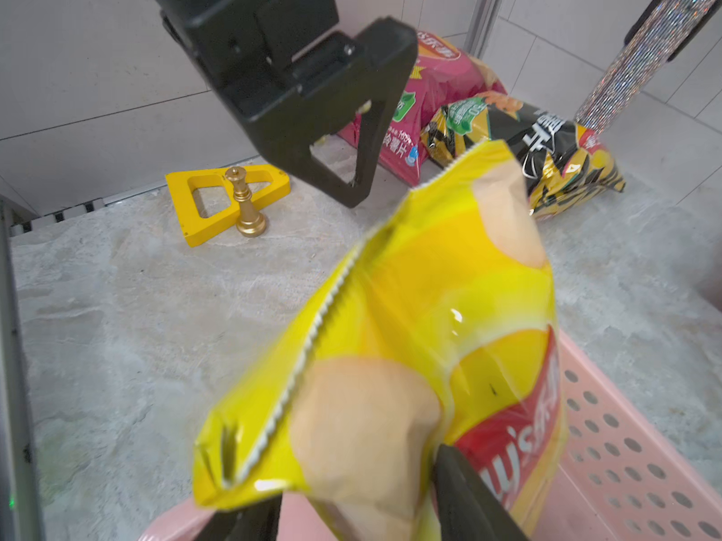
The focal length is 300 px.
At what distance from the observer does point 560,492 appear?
214mm

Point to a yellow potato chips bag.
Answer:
(431, 328)

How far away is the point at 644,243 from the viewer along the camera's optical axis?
0.370 meters

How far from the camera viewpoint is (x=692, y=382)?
0.892ft

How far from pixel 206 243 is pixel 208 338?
11.0cm

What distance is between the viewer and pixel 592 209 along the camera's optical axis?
400mm

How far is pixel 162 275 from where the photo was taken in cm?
30.6

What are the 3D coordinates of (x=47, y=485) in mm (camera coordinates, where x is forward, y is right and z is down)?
(202, -217, 139)

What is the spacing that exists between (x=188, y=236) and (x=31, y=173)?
201 mm

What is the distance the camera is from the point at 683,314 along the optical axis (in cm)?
31.4

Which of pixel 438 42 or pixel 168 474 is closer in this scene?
pixel 168 474

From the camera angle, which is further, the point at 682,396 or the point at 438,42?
the point at 438,42

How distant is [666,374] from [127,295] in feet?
1.674

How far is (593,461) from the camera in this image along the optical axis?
0.199 metres

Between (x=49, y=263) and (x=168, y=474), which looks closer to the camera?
(x=168, y=474)

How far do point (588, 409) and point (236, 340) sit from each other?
0.889 feet

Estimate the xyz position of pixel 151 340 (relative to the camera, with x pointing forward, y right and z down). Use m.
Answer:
(0.266, -0.185, 0.058)

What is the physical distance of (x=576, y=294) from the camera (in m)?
0.321
